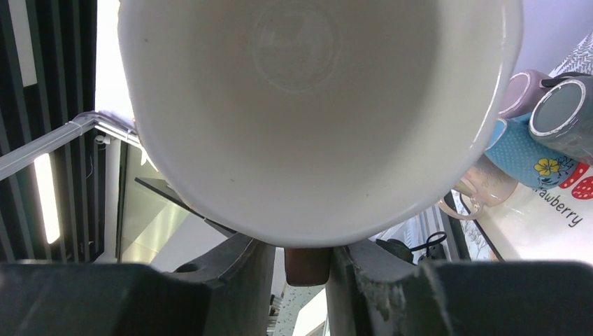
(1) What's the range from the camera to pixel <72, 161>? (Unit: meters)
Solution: 2.721 m or so.
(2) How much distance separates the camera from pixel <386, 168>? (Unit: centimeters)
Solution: Around 9.2 cm.
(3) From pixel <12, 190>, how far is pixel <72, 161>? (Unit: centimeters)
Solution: Looks like 48.6 cm.
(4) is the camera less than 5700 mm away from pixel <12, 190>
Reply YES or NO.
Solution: YES.
